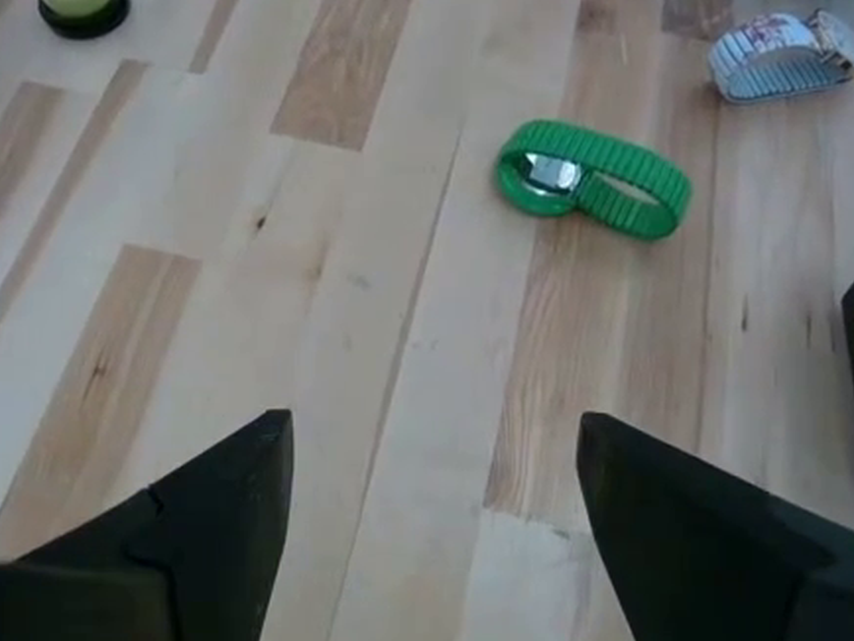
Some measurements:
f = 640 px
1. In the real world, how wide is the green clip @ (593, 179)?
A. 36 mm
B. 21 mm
A
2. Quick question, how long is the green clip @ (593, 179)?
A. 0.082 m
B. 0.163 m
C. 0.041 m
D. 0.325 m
A
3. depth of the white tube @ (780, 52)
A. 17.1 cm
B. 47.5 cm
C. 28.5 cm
C
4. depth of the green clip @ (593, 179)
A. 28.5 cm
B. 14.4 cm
A
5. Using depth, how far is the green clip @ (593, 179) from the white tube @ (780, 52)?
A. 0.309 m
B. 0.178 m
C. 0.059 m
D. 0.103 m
D
